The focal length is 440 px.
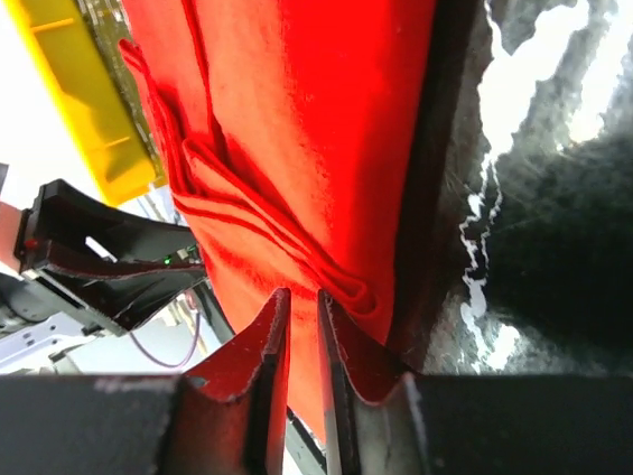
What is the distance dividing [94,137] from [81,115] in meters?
0.02

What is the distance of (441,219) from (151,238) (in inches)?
12.49

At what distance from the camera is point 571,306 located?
86 mm

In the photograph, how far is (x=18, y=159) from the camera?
73.1 cm

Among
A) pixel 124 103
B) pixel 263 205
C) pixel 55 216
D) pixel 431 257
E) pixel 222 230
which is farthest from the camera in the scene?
pixel 124 103

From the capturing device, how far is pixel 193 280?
1.150ft

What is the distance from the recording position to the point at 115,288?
33.0cm

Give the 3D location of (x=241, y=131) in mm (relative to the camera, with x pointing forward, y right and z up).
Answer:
(142, -24, 34)

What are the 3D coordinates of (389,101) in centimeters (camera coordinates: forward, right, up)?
(9.3, 1.5, 2.9)

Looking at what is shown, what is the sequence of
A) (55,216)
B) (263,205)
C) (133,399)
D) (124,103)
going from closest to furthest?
(133,399) → (263,205) → (55,216) → (124,103)

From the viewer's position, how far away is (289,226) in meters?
0.14

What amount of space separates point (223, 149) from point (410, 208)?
86 millimetres

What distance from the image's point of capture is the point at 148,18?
17.8 cm

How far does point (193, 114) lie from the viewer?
18.0 centimetres

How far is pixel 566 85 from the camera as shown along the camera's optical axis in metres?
0.07

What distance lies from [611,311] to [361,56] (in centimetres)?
6.7

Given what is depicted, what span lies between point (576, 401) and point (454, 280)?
0.271 feet

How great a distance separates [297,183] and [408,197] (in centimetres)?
3.2

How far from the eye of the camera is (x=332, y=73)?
0.316ft

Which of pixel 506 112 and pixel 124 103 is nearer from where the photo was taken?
pixel 506 112

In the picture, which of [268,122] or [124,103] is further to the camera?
[124,103]

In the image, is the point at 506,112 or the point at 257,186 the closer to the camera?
the point at 506,112

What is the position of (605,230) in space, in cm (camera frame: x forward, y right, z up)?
(7.3, 4.8, 0.1)
